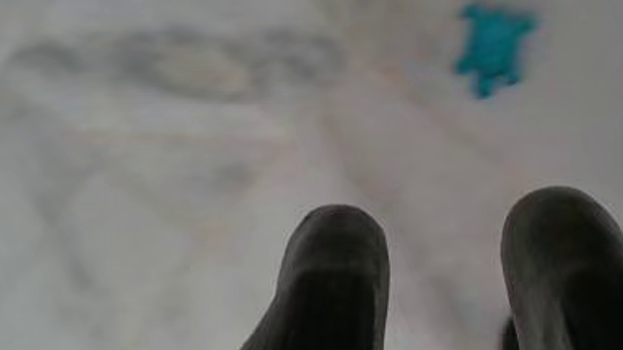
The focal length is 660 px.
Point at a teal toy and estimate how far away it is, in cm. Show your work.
Pixel: (490, 57)
Edge pixels: (482, 96), (501, 8)
Span in pixels = √((501 − 482)² + (96 − 8)²) = 90 px
Real span ≈ 8.8 cm
Depth = focal length × real span / span in pixels = 660 × 8.8 / 90 = 64.5 cm
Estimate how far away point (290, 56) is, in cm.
70.5
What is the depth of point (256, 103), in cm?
70.8
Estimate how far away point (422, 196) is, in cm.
67.5
